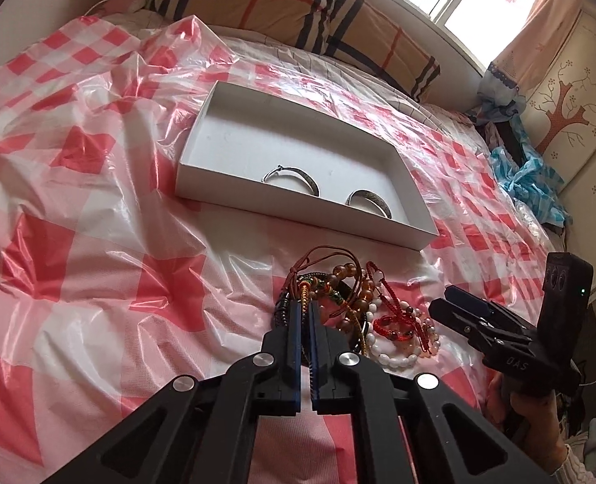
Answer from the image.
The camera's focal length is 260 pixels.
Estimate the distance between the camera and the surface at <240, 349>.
12.8 cm
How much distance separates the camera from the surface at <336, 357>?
7.9 cm
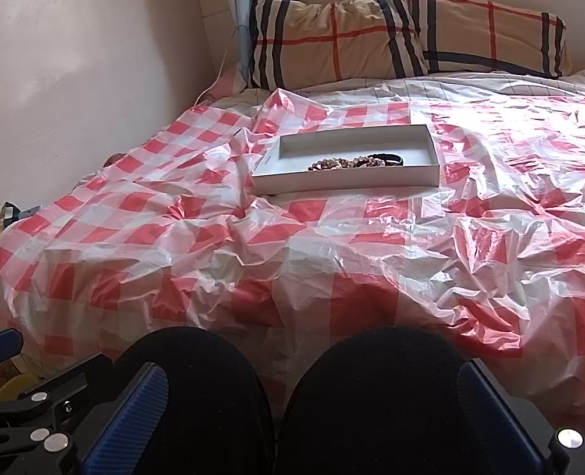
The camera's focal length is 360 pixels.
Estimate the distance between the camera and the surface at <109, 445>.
7.0 cm
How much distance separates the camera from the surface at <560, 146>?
48.7 cm
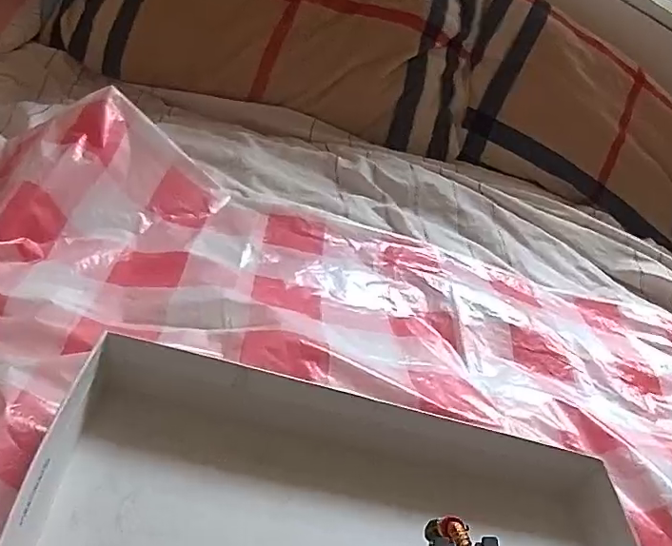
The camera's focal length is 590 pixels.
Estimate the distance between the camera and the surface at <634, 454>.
35.8 cm
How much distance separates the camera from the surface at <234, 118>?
76.7 cm
